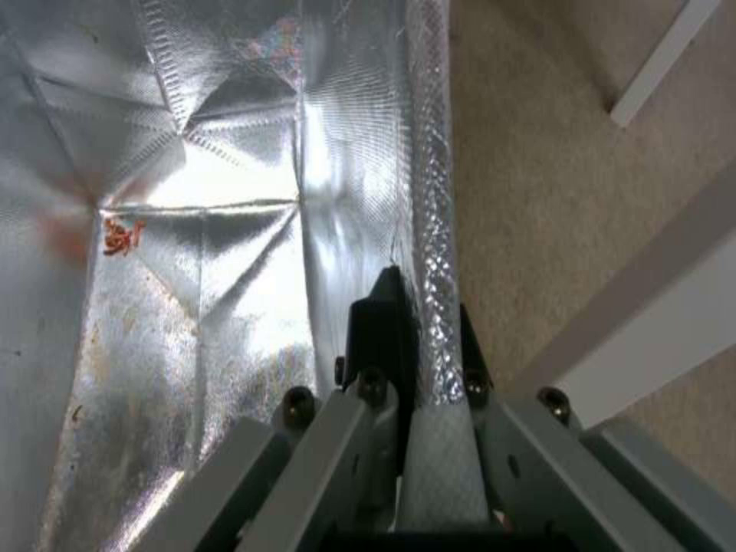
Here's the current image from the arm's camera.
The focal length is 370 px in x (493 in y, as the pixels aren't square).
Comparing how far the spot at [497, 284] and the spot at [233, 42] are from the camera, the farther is the spot at [497, 284].
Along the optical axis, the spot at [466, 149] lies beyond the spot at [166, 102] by 8.9 inches.
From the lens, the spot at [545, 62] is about 24.3 inches away.
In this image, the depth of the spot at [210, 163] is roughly 11.5 inches.
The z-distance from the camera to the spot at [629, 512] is 2.4 inches.
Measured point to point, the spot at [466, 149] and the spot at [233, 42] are 12.8 inches apart.
